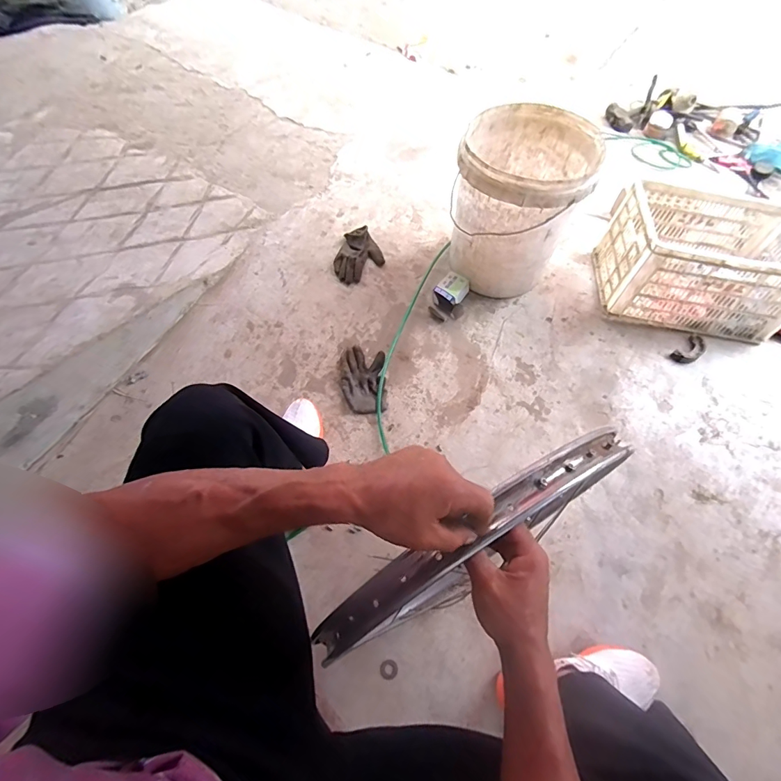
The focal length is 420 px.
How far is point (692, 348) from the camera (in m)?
1.078
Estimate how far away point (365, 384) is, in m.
1.041
